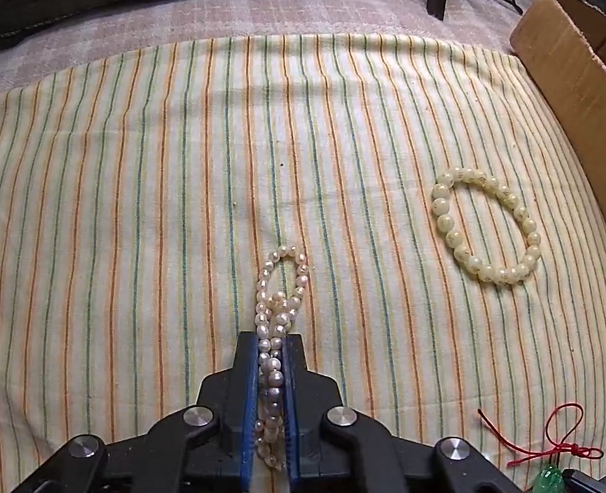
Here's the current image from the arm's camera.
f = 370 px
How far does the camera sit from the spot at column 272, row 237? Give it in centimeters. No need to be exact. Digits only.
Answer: 14
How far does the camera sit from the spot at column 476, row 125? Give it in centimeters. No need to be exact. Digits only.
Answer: 18
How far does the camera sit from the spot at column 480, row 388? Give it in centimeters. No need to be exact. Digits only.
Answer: 13
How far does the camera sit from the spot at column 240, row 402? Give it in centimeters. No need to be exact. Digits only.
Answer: 8
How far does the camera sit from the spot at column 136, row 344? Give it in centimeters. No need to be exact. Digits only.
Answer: 12
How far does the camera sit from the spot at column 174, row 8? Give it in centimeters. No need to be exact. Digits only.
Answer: 19
